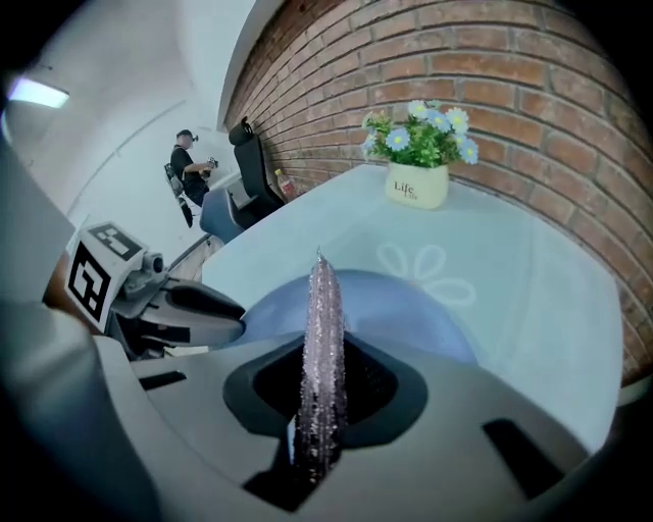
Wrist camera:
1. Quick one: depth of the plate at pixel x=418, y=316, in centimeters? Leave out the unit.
13.2
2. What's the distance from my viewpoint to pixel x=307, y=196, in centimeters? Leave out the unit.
41.0
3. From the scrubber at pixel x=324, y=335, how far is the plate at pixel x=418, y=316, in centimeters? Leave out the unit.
11.1
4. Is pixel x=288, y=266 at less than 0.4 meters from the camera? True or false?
True
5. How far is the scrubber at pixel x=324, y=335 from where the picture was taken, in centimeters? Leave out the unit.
6.9
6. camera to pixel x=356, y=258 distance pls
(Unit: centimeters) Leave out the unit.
21.9
